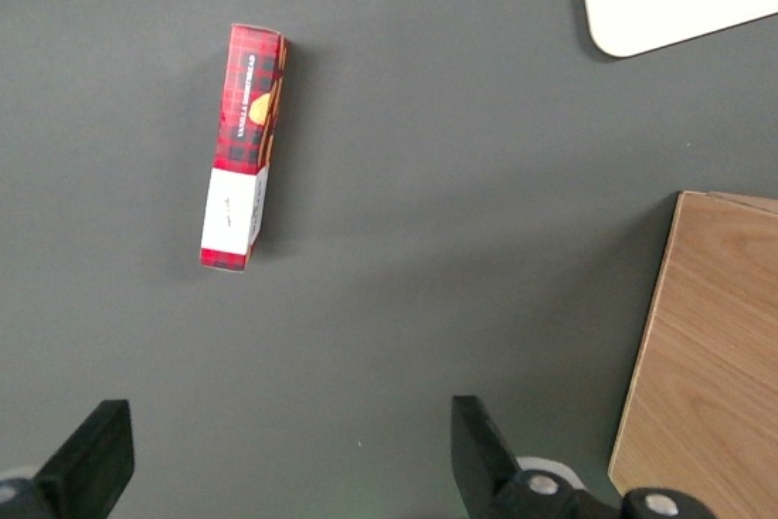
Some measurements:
Input: to point at the box at (250, 101) how must the gripper move in left right and up down
I need it in cm. No need to be exact. Count right and up as positive.
Output: -5, 11
Input: From this vantage point, how far off is the box at (250, 101), in cm? No need to be exact.
Output: 46
